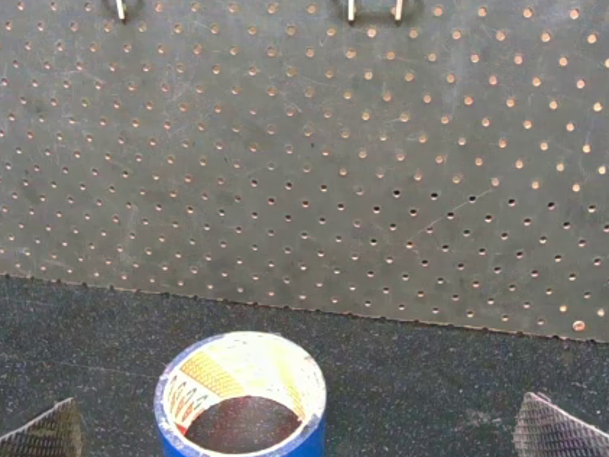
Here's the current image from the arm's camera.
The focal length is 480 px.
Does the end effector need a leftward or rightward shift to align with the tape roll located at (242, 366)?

Left

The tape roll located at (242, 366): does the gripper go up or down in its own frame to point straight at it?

Down

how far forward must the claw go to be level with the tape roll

142 mm

